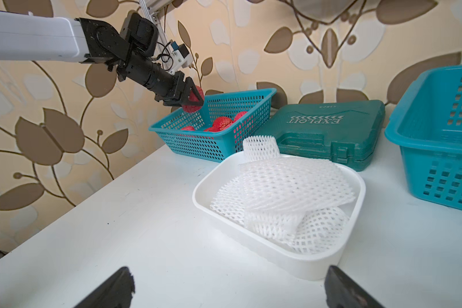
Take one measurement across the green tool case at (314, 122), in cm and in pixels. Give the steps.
True size ≈ 24.3 cm
Edges: (275, 113), (377, 137)
Size in pixels = sqrt((377 - 275)^2 + (137 - 113)^2) = 105 px
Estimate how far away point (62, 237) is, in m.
0.48
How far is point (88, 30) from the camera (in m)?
0.36
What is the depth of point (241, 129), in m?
0.47
